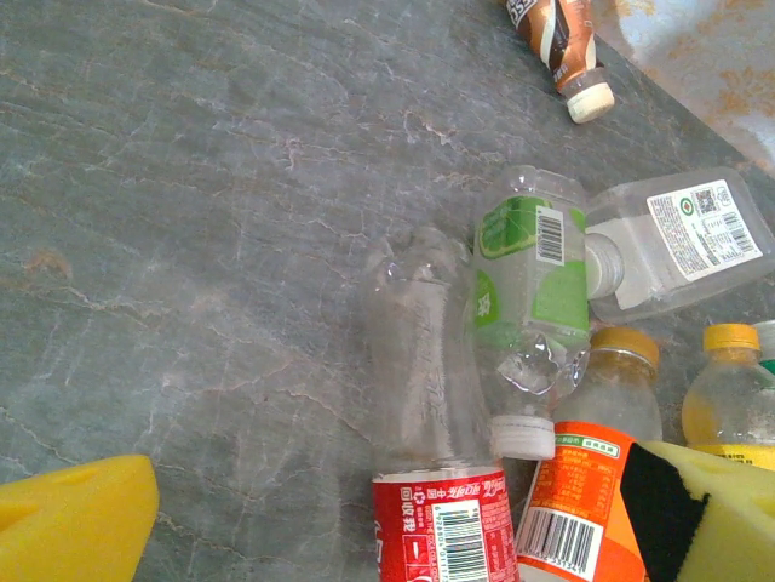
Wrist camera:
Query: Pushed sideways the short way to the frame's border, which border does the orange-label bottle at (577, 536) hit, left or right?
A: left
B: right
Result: B: right
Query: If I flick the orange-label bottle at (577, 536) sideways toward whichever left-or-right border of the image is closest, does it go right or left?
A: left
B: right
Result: B: right
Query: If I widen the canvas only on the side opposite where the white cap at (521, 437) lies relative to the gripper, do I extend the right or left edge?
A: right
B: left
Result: B: left
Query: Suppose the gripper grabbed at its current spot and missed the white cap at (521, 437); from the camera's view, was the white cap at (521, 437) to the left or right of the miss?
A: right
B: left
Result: A: right
